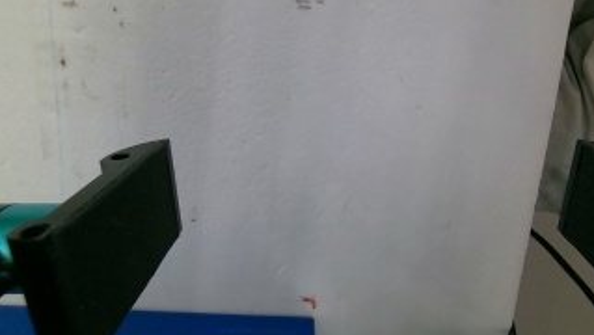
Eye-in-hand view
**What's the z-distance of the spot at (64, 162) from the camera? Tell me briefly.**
Somewhere near 0.249 meters.

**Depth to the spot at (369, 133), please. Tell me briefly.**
About 0.244 meters from the camera.

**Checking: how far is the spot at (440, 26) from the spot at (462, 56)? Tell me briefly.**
Around 0.023 meters.

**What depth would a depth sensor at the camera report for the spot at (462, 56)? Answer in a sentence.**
Its depth is about 0.232 meters.

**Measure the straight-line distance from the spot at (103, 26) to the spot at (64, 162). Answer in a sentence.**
It comes to 0.083 meters.

